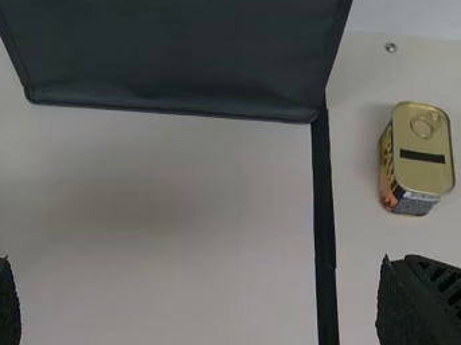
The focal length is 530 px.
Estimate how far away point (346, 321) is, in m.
0.454
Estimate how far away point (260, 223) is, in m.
0.489
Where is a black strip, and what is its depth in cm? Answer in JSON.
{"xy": [323, 191], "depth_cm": 50.9}
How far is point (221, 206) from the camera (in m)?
0.494
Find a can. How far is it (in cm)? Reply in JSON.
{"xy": [415, 152], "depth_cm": 48.1}
